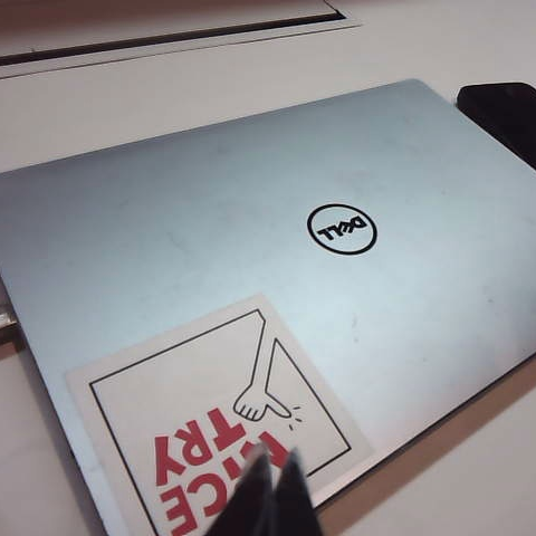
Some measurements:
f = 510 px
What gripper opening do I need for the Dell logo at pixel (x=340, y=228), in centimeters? 4 cm
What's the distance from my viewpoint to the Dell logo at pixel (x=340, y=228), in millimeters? 287 mm
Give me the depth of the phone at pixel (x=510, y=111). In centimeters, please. 43 cm
